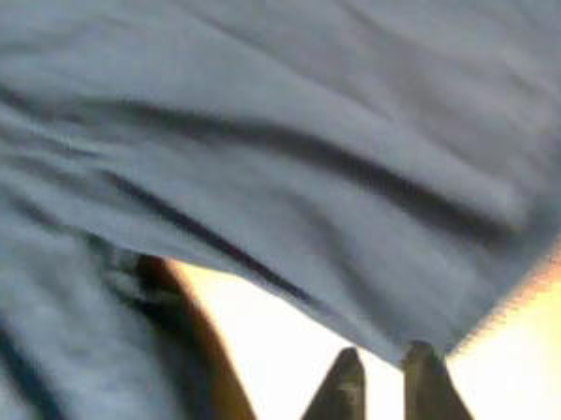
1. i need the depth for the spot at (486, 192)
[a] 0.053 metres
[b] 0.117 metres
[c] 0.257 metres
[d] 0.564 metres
[c] 0.257 metres
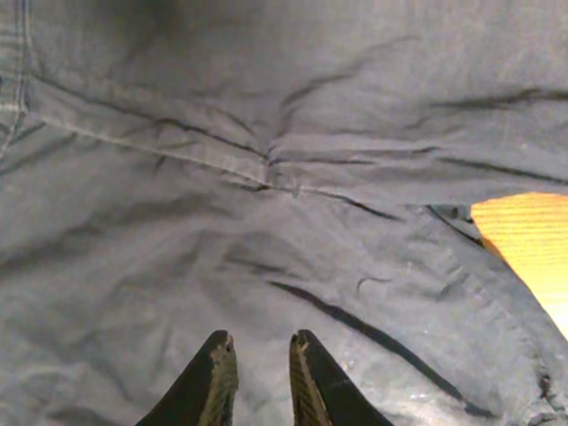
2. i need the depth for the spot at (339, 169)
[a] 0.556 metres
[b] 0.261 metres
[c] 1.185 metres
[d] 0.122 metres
[b] 0.261 metres
